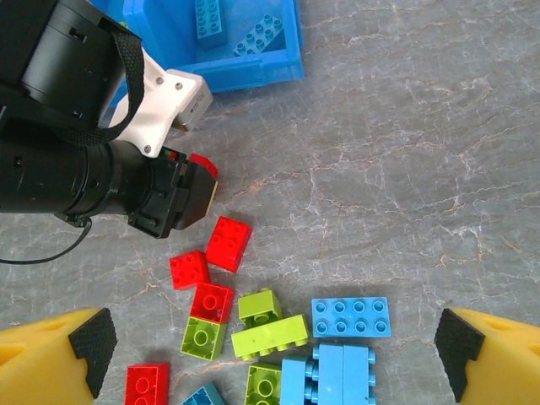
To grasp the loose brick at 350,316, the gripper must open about 1.2 inches.
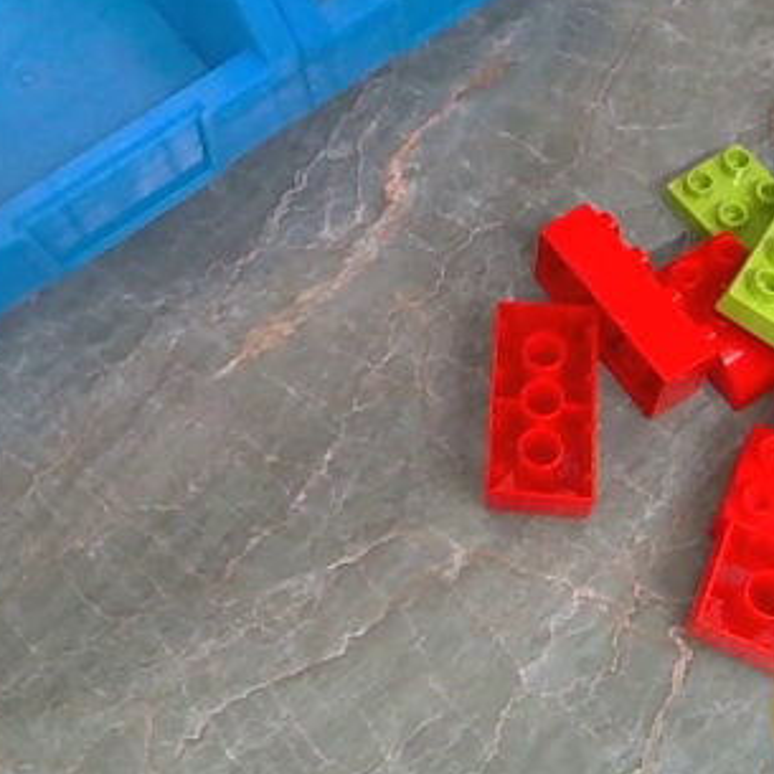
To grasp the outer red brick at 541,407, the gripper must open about 1.3 inches.
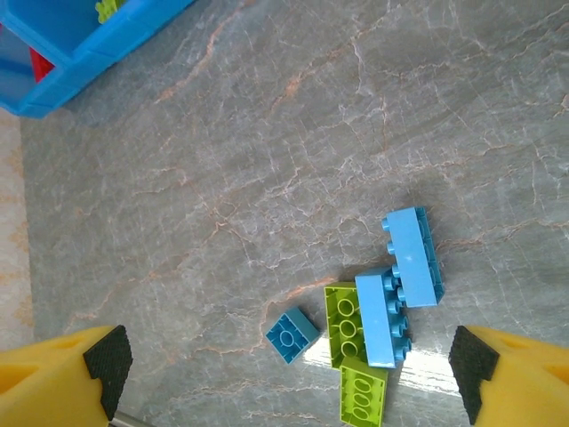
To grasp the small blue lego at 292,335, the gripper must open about 1.5 inches.
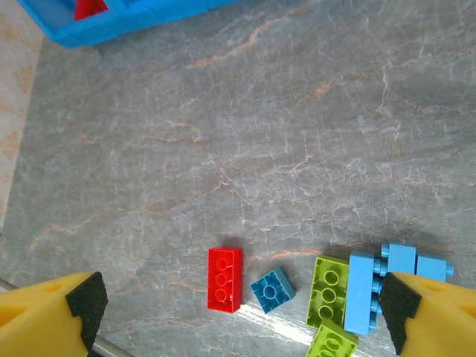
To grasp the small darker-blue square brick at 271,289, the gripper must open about 1.4 inches.
